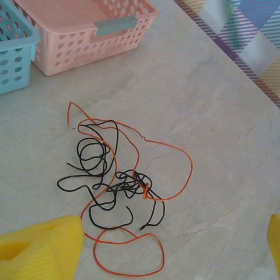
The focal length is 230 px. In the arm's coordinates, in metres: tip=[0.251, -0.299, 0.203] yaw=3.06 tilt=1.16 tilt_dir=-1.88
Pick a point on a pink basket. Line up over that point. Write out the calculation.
Pink basket: pixel (78, 35)
Going straight down, the gripper lands at: (89, 278)
Error right in the image ≈ -0.083 m
Error up in the image ≈ 0.252 m
Image right, in the arm's axes = (cos(yaw), sin(yaw)) = (cos(3.06), sin(3.06)) = (-0.997, 0.082)
Image up, in the arm's axes = (-sin(yaw), cos(yaw)) = (-0.082, -0.997)
Move = error right * image right + error up * image up = -0.083 * (-0.997, 0.082) + 0.252 * (-0.082, -0.997) = (0.062, -0.258) m
Target = tip + move = (0.251, -0.299) + (0.062, -0.258) = (0.313, -0.557) m
Length of the move = sqrt(0.062^2 + (-0.258)^2) = 0.265 m
Already lined up (within 0.02 m)? 0.265 >= 0.02, so no
